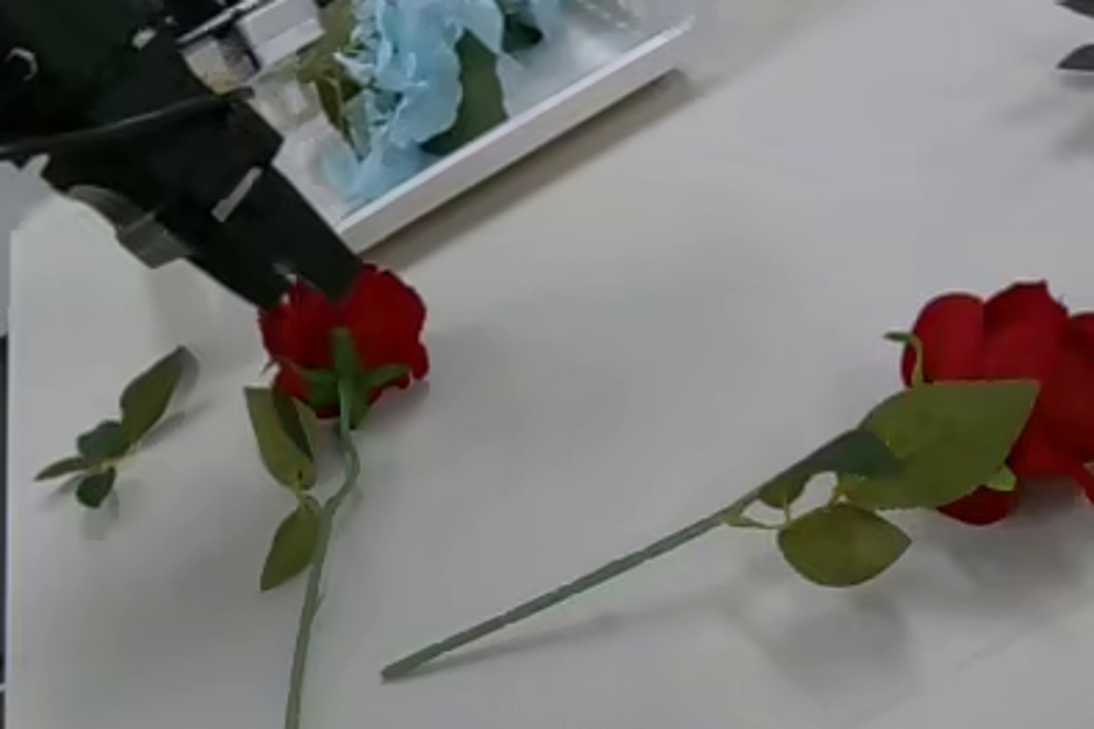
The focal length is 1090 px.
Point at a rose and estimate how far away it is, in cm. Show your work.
Position in the image: (386, 325)
Edge pixels: (274, 362), (425, 316)
Span in the image = sqrt((425 - 274)^2 + (362 - 316)^2) = 158 px
True span ≈ 8.6 cm
Depth = focal length * true span / span in the image = 1090 * 8.6 / 158 = 59.3 cm
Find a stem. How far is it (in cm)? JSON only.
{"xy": [330, 511], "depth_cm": 57.8}
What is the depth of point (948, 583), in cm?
40.5
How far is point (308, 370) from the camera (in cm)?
58.9
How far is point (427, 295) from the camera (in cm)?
67.9
